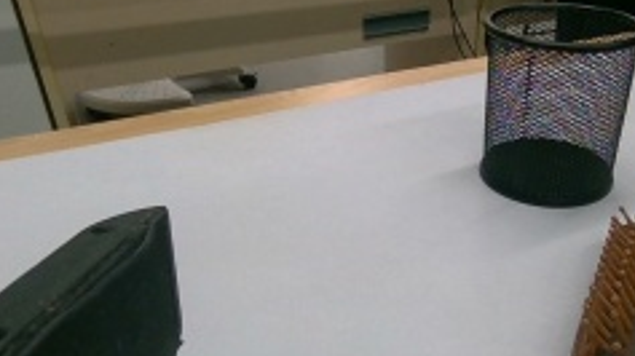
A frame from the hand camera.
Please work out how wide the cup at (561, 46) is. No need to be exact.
around 8 centimeters

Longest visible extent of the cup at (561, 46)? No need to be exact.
around 12 centimeters

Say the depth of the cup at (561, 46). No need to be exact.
around 29 centimeters

